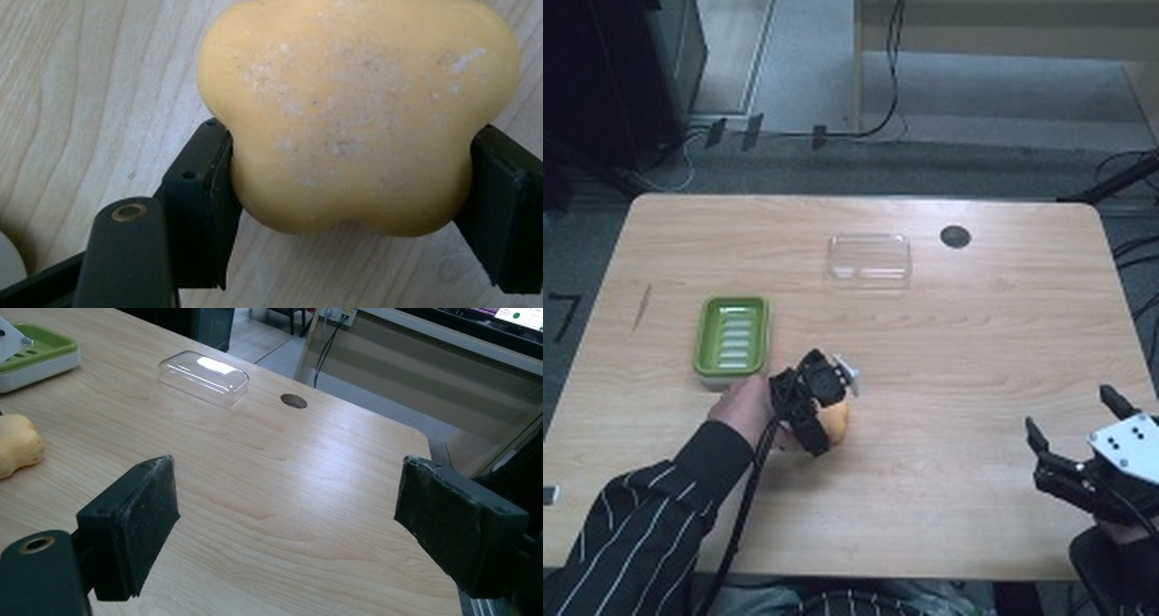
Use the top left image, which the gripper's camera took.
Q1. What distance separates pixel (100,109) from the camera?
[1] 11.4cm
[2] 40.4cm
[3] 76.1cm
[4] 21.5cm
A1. [1]

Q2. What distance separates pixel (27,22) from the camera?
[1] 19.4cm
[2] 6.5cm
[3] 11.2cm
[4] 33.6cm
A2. [3]

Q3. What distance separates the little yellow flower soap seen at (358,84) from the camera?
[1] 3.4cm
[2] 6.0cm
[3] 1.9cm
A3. [2]

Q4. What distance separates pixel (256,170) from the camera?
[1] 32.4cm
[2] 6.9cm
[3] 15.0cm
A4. [2]

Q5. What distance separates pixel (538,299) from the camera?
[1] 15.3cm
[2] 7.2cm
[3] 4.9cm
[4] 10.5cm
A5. [4]

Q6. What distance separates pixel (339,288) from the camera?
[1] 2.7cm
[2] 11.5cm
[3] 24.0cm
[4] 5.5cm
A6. [2]

